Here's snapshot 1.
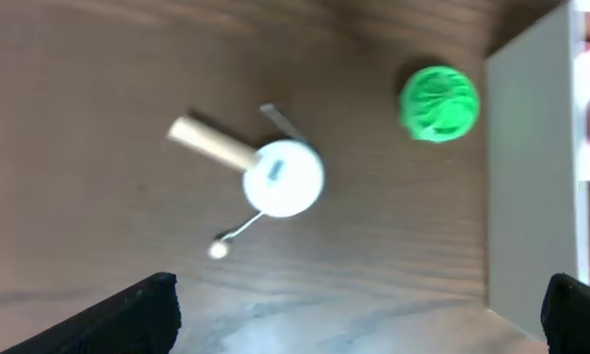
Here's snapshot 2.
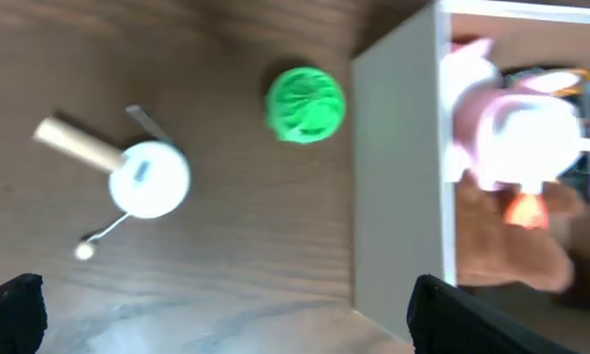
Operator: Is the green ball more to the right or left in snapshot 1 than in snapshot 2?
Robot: right
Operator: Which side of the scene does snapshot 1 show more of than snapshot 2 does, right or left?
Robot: left
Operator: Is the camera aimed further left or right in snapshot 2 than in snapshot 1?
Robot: right
